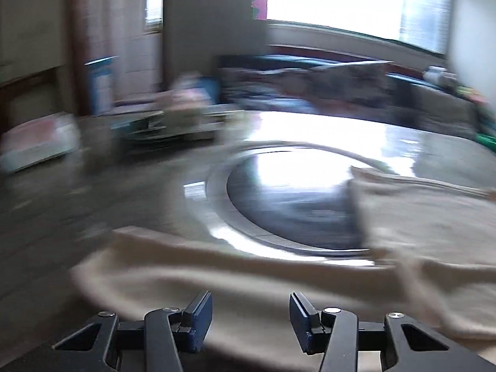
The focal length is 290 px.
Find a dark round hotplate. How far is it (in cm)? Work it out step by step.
Location: (294, 192)
Edges: (229, 199), (351, 199)
Size in the image = 351 - 229 = 122 px
Real size ≈ 15.0 cm
Depth = focal length · real size / size in the image = 290 · 15.0 / 122 = 35.7 cm
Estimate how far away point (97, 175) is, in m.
0.37
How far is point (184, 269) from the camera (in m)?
0.24
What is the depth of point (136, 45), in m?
3.64
